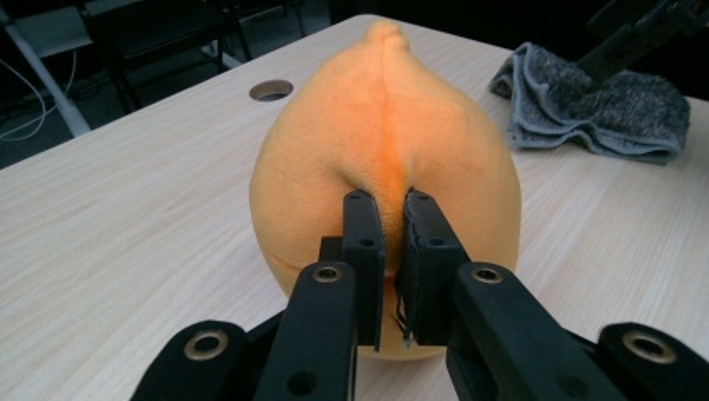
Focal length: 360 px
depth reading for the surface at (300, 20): 81.5 in
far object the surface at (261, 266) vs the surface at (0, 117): The surface at (0, 117)
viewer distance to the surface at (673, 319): 7.9 in
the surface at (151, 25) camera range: 47.0 in
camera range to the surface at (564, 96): 12.2 in
